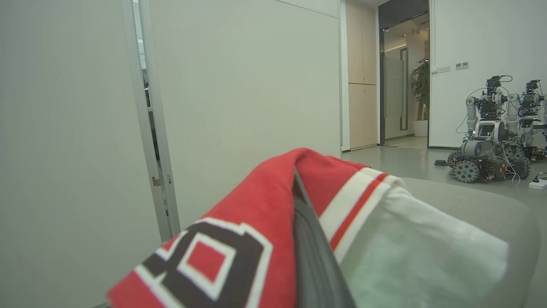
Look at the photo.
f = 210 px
Prompt: Give the depth of pixel <39, 119> relative to the camera. Tell me briefly.
Response: It's 0.597 m away.

Prompt: Measure the straight-line distance from pixel <359, 58> to pixel <296, 49>. Tell me briefly.
Response: Best guess: 2.923 m.

Prompt: How far does pixel <141, 243> lie from the point of view of this shot? Tell me briefly.
Response: 0.778 m or so.

Prompt: Pixel <203, 73>: more than 1.7 m from the lens or not? Answer yes or no.
Response: No.

Prompt: In this photo, does pixel <492, 212> lie less than 1.1 m from the point the shot was taken from? Answer yes or no.
Response: Yes.

